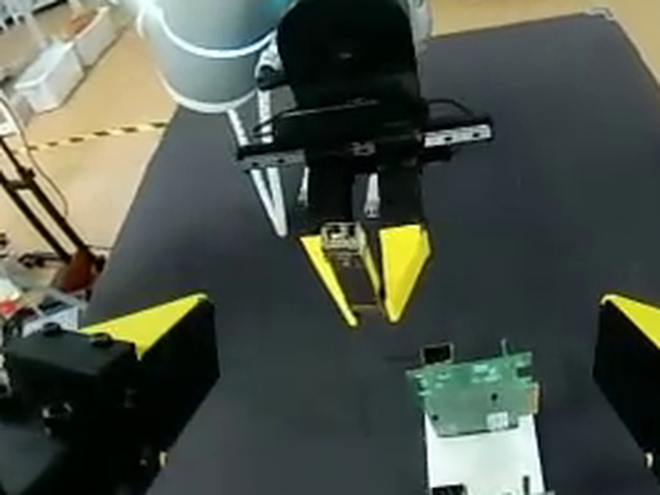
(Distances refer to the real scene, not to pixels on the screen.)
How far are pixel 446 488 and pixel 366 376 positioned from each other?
0.709ft

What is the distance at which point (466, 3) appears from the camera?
2.124 meters

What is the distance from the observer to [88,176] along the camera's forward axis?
217.3cm

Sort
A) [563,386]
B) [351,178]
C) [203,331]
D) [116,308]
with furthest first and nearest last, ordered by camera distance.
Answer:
[116,308], [563,386], [351,178], [203,331]

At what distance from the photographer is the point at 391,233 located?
0.234m

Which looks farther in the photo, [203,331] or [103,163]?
[103,163]

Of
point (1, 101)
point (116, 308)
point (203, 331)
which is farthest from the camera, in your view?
point (1, 101)

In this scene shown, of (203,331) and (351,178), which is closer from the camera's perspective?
(203,331)

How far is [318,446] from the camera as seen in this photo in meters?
0.409

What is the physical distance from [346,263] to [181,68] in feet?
0.990

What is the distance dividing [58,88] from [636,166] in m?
3.072

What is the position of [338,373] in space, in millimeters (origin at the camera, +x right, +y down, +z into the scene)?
(5, 109, 445)

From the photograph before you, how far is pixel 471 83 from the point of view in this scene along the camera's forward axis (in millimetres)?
621

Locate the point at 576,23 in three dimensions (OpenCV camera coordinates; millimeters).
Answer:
(345, -308, 635)

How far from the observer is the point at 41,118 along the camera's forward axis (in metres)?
2.735

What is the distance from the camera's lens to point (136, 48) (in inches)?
113.51

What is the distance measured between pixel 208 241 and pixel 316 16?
15.58 inches

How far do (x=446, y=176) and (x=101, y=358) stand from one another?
1.646 feet

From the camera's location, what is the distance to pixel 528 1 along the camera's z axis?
2001mm

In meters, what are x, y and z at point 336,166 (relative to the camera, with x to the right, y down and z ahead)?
(0.003, -0.043, 0.276)

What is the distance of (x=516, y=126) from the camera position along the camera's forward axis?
0.553 metres

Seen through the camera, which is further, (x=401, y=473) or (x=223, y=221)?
(x=223, y=221)

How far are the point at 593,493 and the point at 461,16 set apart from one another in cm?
215.0
